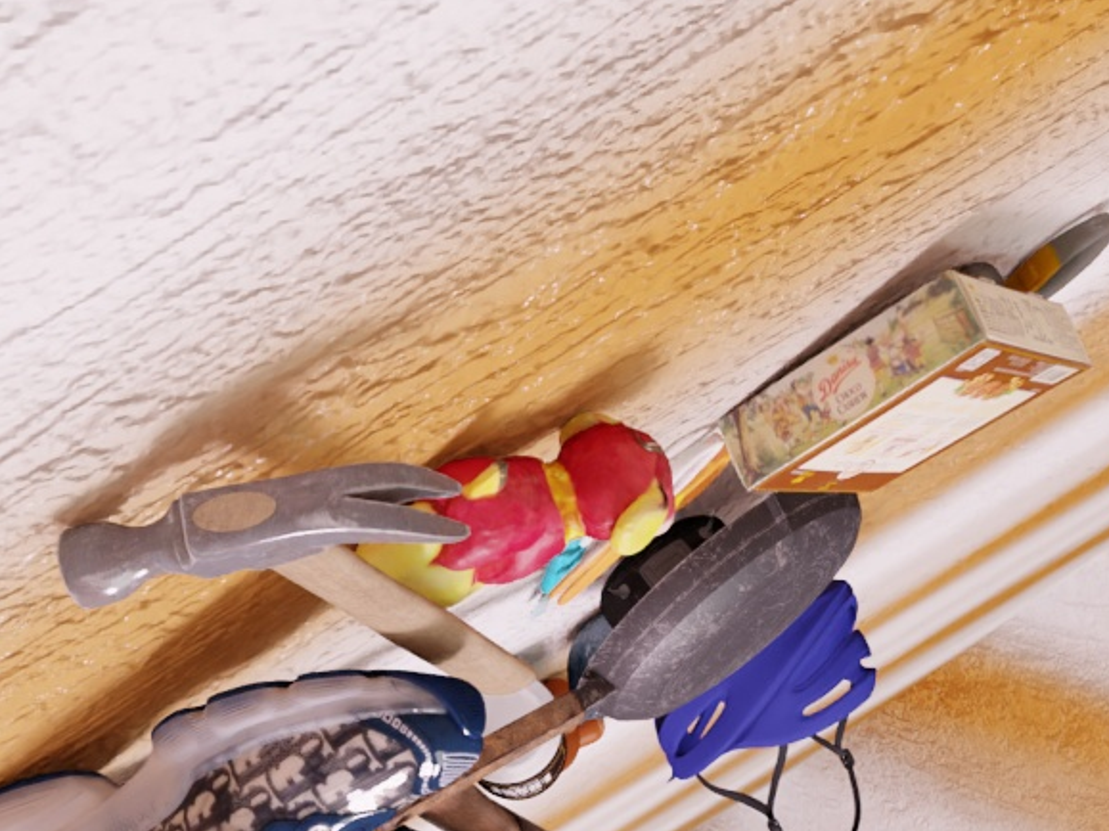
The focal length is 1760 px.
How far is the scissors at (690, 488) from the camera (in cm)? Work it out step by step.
Edge pixels: (716, 435), (561, 606)
Physical span parallel to the image plane: about 11.8 cm
Apparent span = sqrt((716 - 561)^2 + (606 - 435)^2) = 231 px
Distance = focal length * physical span / apparent span = 1760 * 11.8 / 231 = 89.9 cm
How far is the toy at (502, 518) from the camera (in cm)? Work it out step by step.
Edge pixels: (363, 560), (667, 458)
Physical span parallel to the image plane: about 13.3 cm
Apparent span = sqrt((667 - 363)^2 + (560 - 458)^2) = 321 px
Distance = focal length * physical span / apparent span = 1760 * 13.3 / 321 = 72.9 cm
